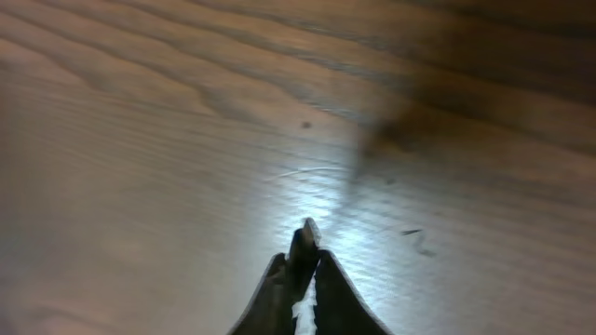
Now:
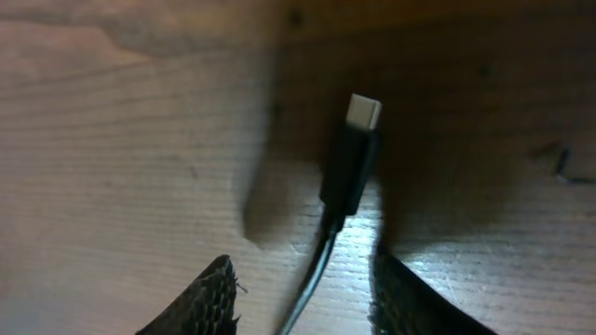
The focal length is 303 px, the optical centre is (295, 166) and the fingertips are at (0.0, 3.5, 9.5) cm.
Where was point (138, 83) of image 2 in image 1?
[205, 125]
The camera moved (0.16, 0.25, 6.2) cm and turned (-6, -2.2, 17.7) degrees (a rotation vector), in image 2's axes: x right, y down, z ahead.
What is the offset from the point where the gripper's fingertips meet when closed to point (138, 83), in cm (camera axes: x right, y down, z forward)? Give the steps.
Same point in image 1: (205, 125)
Lens distortion: small
With the camera's turn undone = (205, 125) rotated by (6, 2.2, -17.7) degrees = (203, 121)
Shift in x = 203 − 138 = 65 px
Pixels from centre = 203 − 295 = -92 px
Depth = (focal length × move right − pixels from centre × move ahead) ÷ shift = (303 × 0.16 − (-92) × 6.2) ÷ 65 = (48.48 − (-570.4)) ÷ 65 = 618.88 ÷ 65 = 9.5 cm
Right of the camera = (x − centre x) × depth ÷ focal length = (138 − 295) × 9.5 ÷ 303 = -4.9 cm
Down from the camera = (y − centre y) × depth ÷ focal length = (83 − 166) × 9.5 ÷ 303 = -2.6 cm
From the fingertips = (right, down, depth) − fingertips = (-4.9, -2.6, 9.5) − (0.0, 3.5, 9.5) = (-4.9, -6.1, 0.0) cm
Between the fingers? no
